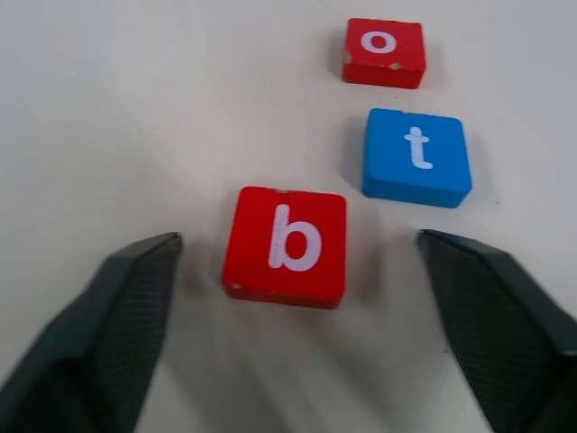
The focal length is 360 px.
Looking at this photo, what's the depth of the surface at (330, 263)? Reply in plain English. Roughly 0.093 m.
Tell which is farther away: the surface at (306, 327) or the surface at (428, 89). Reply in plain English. The surface at (428, 89), by depth.
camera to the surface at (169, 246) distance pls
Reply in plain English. Depth: 0.087 m.
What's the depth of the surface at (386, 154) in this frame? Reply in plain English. Looks like 0.111 m.
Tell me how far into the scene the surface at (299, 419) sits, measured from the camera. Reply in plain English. I'd estimate 0.084 m.
